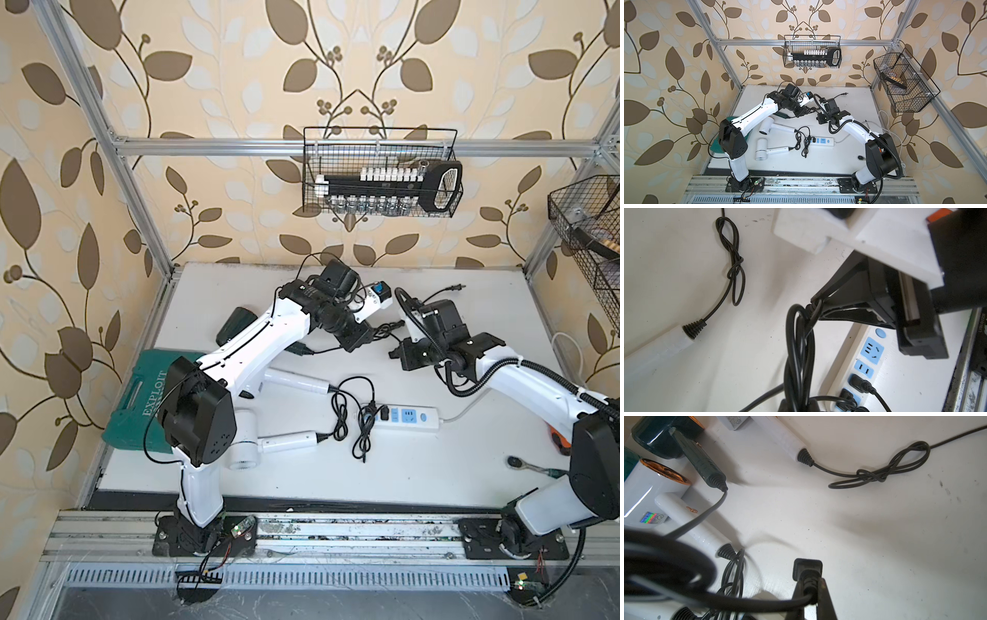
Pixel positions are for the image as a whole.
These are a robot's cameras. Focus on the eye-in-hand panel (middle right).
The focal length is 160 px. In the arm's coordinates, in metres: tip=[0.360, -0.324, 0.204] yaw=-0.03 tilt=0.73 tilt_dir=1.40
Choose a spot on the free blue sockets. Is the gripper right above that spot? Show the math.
Free blue sockets: at (872, 349)
Going straight down, the gripper lands at: (799, 407)
Gap right in the picture ≈ 0.145 m
Gap up in the picture ≈ 0.042 m
Picture right, in the arm's axes = (cos(yaw), sin(yaw)) = (cos(-0.03), sin(-0.03)) = (1.000, -0.030)
Picture up, in the arm's axes = (-sin(yaw), cos(yaw)) = (0.030, 1.000)
Move = gap right * picture right + gap up * picture up = 0.145 * (1.000, -0.030) + 0.042 * (0.030, 1.000) = (0.146, 0.038) m
New position = tip + move = (0.360, -0.324) + (0.146, 0.038) = (0.506, -0.286) m
Length of the move = sqrt(0.146^2 + 0.038^2) = 0.151 m
Lined up (within 0.02 m)? 0.151 >= 0.02, so no
